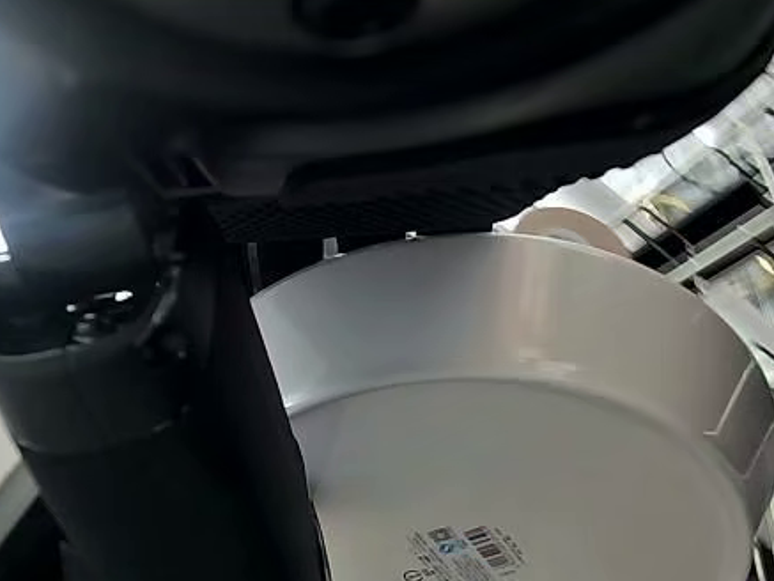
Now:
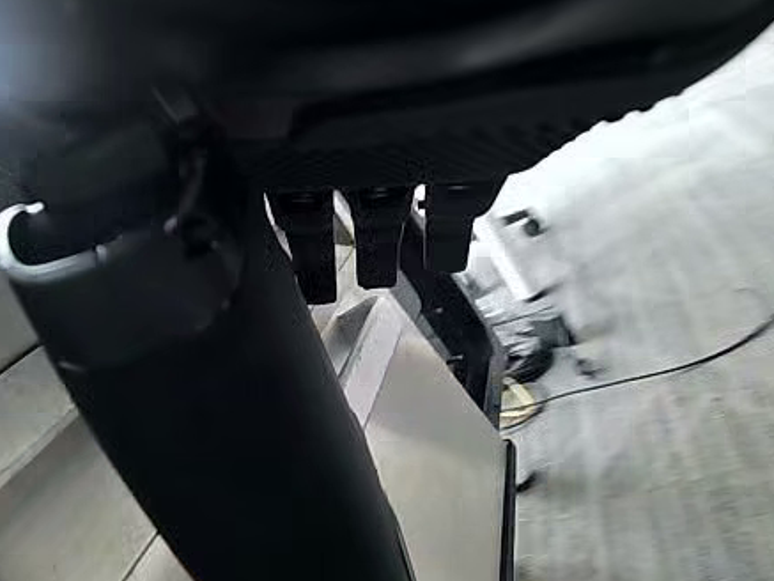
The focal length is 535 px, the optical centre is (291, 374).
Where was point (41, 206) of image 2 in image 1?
on the gripper
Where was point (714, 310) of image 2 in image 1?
out of view
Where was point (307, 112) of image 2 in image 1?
on the gripper
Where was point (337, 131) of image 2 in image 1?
on the gripper
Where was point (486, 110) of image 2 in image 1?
on the gripper
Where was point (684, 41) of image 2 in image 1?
on the gripper
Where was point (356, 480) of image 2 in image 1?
on the gripper
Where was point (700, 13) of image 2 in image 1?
on the gripper
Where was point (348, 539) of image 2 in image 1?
on the gripper
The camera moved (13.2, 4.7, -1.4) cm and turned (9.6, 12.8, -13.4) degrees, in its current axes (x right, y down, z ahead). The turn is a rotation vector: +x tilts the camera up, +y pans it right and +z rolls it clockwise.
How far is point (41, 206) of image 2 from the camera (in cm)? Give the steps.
Match in image 1: it moves with the camera, so can't triangulate
Estimated depth ≈ 5.8 cm
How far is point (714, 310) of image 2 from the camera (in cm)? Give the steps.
Match in image 1: out of view, so can't triangulate
Estimated depth ≈ 96.1 cm
